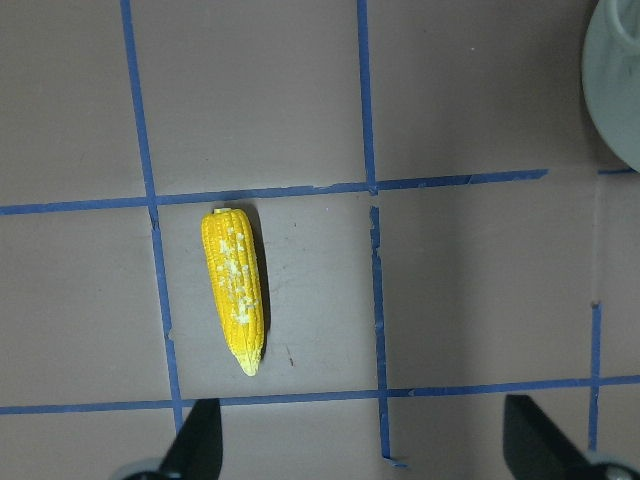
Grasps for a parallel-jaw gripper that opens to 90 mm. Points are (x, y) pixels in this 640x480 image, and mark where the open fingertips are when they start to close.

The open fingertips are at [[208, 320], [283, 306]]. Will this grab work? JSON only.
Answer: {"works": true}

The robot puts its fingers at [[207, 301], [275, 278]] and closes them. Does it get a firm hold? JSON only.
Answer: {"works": true}

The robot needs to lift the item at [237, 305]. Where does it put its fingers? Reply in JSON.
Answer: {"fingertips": [[210, 295], [272, 285]]}

